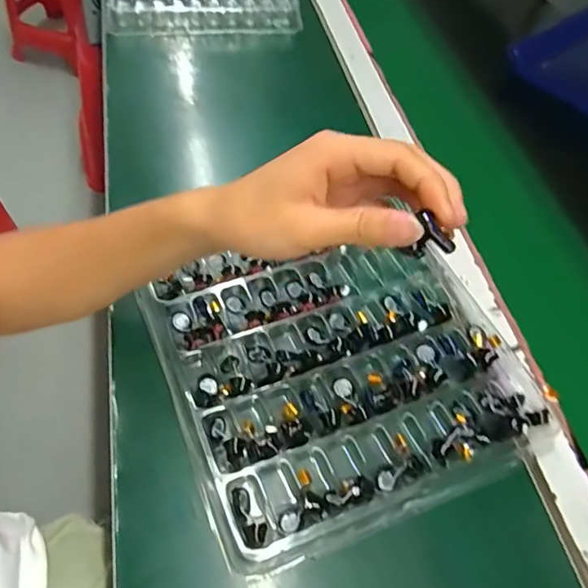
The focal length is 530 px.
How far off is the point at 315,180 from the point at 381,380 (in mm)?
179

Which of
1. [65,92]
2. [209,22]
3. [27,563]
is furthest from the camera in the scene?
[65,92]

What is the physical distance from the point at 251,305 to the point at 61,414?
13.30 inches

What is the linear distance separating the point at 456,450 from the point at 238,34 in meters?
0.593

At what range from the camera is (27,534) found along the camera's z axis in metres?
0.492

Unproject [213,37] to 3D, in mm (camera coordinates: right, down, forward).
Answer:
(-111, -353, 705)

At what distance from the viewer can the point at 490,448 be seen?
40.1cm

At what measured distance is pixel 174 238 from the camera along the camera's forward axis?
325 mm

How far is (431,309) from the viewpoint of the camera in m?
0.452

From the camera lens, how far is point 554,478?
41.2 centimetres

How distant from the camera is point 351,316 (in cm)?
43.6

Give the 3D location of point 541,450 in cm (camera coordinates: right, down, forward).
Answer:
(17.7, 11.3, 41.5)

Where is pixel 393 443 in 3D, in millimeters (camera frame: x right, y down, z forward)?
(67, 103, 384)

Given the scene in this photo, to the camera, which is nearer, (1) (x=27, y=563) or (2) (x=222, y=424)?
(2) (x=222, y=424)

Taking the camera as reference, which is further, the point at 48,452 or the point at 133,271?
the point at 48,452

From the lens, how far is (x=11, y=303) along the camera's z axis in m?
0.384

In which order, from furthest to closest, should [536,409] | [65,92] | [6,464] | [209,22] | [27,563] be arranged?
[65,92] → [209,22] → [6,464] → [27,563] → [536,409]

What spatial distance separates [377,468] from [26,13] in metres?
2.227

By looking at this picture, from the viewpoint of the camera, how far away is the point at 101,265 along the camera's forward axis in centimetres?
35.2

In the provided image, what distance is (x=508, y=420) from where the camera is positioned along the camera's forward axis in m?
0.406

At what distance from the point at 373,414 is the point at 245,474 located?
0.337 feet

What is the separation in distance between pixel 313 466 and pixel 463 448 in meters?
0.105
